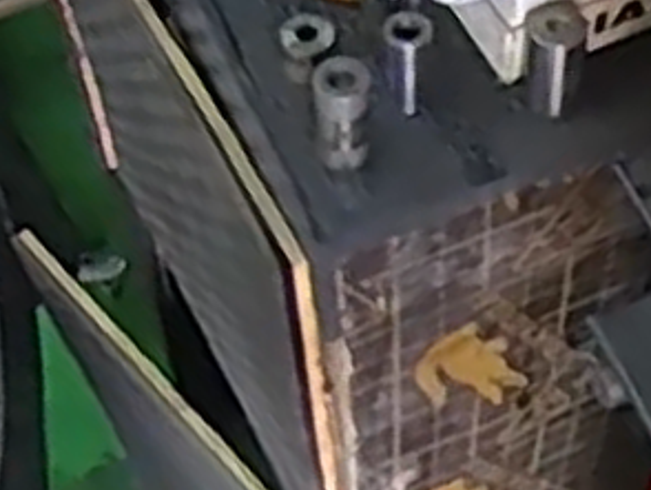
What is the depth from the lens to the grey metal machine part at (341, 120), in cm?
72.6
